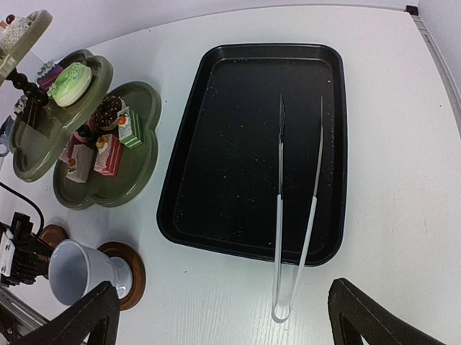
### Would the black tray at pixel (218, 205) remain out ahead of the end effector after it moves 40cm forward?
No

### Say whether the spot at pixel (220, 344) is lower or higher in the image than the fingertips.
Lower

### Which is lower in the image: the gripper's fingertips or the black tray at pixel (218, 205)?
The gripper's fingertips

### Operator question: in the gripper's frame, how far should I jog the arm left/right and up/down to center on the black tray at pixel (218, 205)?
Left: 0.6cm, down: 10.0cm

